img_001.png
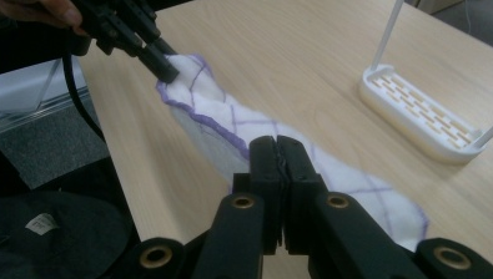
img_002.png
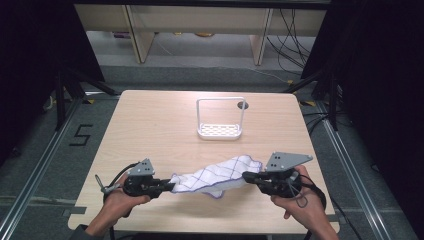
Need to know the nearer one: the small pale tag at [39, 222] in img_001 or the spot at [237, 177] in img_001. the spot at [237, 177] in img_001
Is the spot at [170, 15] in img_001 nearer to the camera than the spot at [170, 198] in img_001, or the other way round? the spot at [170, 198] in img_001
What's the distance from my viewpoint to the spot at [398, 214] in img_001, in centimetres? around 19.7 cm
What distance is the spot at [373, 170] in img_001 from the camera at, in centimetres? around 30.7 cm
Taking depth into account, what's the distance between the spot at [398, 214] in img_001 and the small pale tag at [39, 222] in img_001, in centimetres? around 41.4 cm
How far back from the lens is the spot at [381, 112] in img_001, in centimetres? around 35.2 cm
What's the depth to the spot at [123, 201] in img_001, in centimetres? around 39.3 cm
